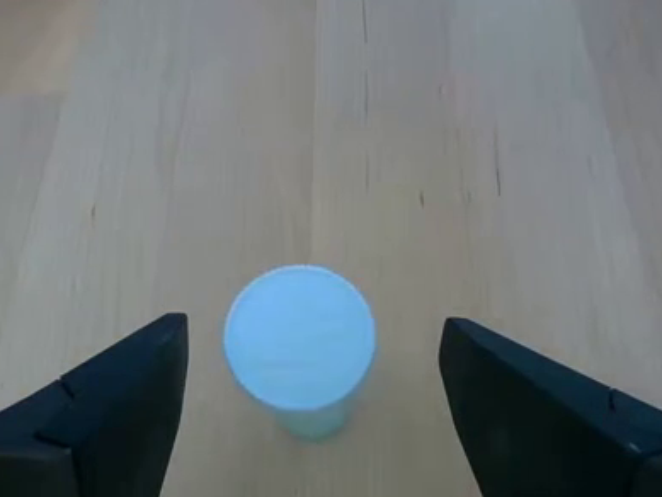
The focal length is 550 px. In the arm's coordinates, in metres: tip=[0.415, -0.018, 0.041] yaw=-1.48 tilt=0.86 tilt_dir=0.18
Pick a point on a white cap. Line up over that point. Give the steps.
White cap: at (298, 325)
Spot straight below the gripper: (317, 344)
Error right in the image ≈ -0.003 m
Error up in the image ≈ -0.003 m
Image right, in the arm's axes = (cos(yaw), sin(yaw)) = (cos(-1.48), sin(-1.48)) = (0.091, -0.996)
Image up, in the arm's axes = (-sin(yaw), cos(yaw)) = (0.996, 0.091)
Move = error right · image right + error up · image up = -0.003 · (0.091, -0.996) + (-0.003) · (0.996, 0.091) = (-0.003, 0.003) m
Goal = tip + move = (0.415, -0.018) + (-0.003, 0.003) = (0.412, -0.015) m
Length of the move = √((-0.003)² + 0.003²) = 0.004 m
Lined up already (within 0.02 m)? 0.004 < 0.02, so yes
